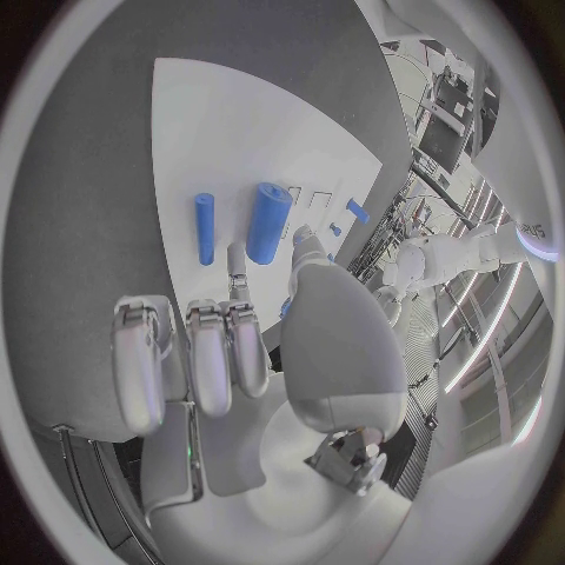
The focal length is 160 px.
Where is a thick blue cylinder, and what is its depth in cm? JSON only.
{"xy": [271, 206], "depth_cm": 12.5}
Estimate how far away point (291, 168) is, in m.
0.144
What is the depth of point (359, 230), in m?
0.441
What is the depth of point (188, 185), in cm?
9.5
